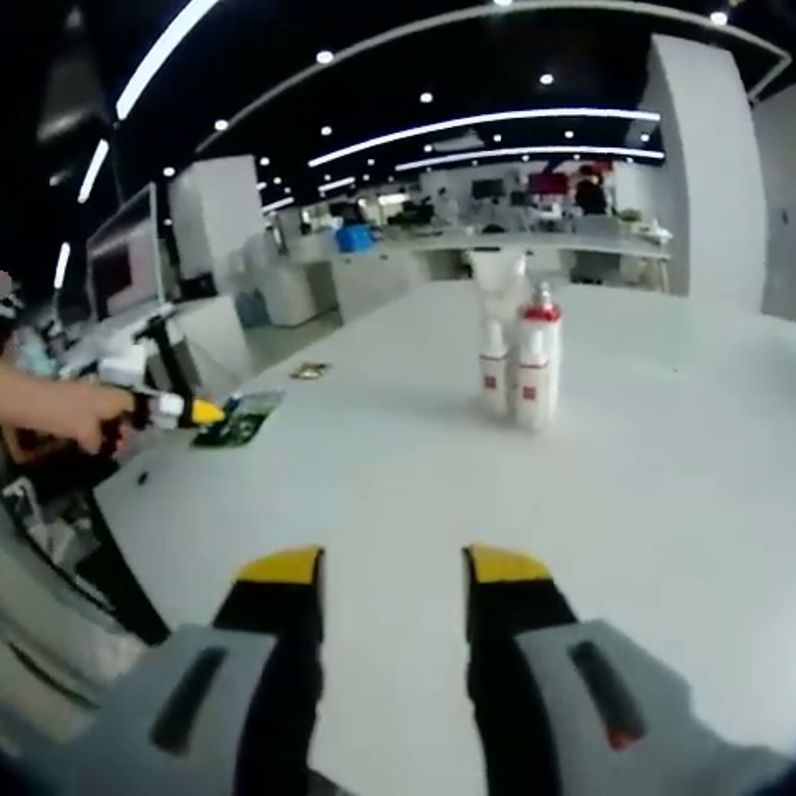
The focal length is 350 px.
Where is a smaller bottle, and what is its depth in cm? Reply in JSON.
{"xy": [496, 349], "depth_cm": 34.5}
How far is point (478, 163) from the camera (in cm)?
467.0
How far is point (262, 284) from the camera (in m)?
3.616
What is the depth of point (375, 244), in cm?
327.9
